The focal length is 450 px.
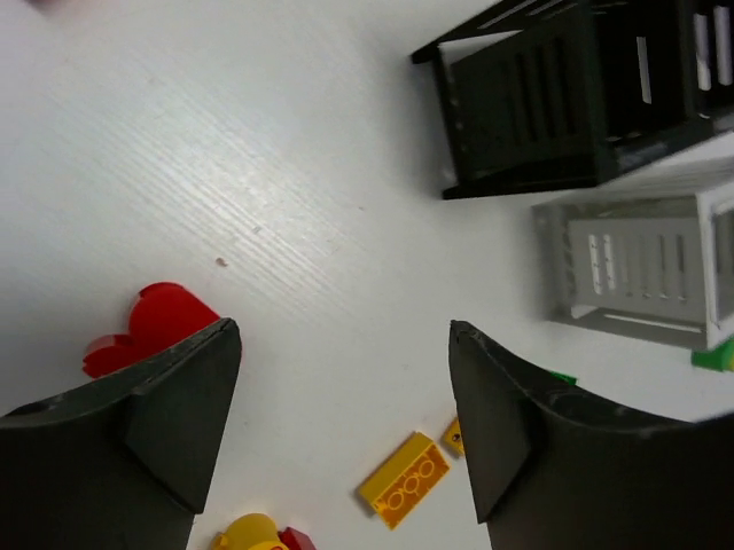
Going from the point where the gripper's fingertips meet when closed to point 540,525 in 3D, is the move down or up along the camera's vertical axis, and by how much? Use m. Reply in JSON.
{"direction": "down", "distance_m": 0.026}

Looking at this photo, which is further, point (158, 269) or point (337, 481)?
point (337, 481)

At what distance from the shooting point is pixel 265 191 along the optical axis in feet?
0.92

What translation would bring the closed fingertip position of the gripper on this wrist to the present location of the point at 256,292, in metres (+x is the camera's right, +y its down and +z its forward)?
(-0.059, -0.008, 0.135)

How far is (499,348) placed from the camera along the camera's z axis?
0.11 m

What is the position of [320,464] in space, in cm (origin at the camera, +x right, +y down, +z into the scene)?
(-2.7, 13.1, 31.6)

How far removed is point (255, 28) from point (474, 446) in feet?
0.87

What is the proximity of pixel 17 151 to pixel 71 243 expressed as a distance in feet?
0.17

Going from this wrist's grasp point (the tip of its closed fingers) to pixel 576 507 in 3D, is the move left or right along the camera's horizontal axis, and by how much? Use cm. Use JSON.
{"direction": "right", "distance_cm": 3.7}

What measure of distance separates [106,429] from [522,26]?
0.922 feet

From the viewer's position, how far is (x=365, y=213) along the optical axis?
0.32 meters

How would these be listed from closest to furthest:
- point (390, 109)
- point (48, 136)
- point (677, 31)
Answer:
point (48, 136), point (677, 31), point (390, 109)

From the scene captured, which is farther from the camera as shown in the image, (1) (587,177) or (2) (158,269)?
(2) (158,269)

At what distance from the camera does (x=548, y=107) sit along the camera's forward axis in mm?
248

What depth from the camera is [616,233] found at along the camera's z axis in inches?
13.39

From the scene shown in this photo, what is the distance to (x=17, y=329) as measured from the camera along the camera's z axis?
229 mm

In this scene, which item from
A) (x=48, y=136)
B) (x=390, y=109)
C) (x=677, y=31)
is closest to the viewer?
(x=48, y=136)

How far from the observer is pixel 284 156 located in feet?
0.94

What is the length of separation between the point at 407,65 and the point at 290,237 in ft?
0.50

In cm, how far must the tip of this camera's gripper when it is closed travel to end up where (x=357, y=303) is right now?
16.9

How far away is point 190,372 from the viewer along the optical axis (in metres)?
0.11

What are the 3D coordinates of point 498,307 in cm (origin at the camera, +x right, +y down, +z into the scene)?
(11.9, 2.4, 38.2)

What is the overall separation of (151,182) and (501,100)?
0.21m

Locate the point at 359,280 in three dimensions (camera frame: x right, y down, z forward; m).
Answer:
(0.001, 0.001, 0.318)

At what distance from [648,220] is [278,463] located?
306 millimetres

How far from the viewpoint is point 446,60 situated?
12.49 inches

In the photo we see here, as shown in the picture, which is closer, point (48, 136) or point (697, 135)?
point (48, 136)
